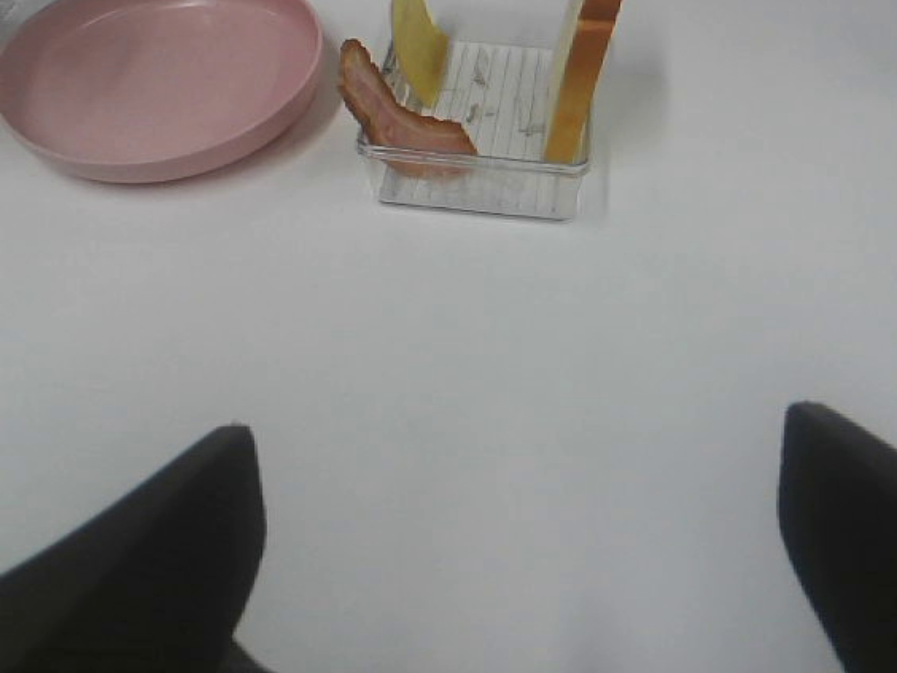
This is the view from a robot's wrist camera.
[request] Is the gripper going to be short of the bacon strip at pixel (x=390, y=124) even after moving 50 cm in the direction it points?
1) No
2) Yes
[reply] 1)
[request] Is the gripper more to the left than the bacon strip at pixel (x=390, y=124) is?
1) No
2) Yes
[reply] 1)
